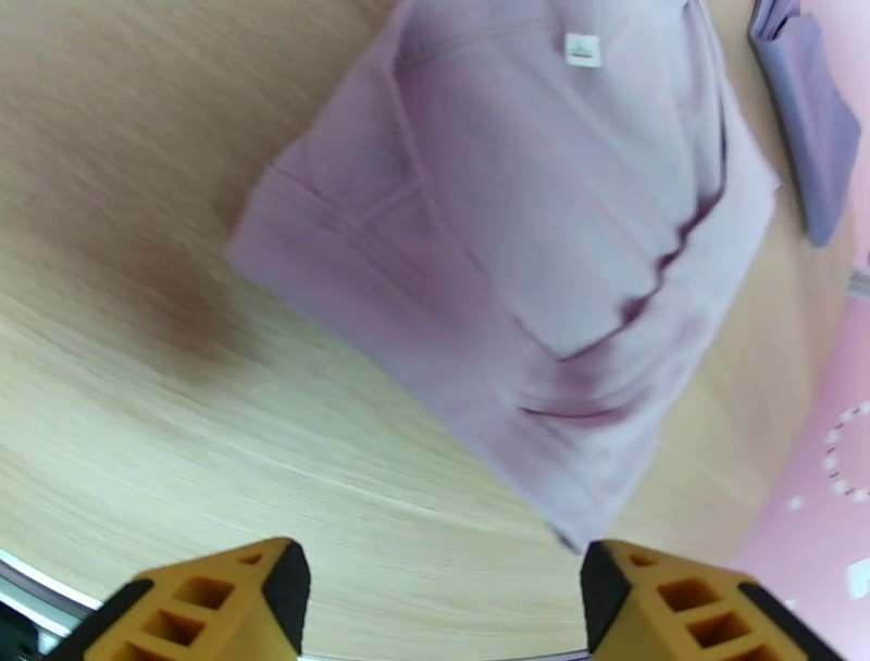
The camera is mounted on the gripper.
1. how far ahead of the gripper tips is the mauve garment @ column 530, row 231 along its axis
about 86 mm
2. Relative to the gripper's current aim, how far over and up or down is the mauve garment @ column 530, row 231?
27 mm right / 50 mm up
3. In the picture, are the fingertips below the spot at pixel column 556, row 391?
yes
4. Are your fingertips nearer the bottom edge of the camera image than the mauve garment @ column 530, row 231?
yes
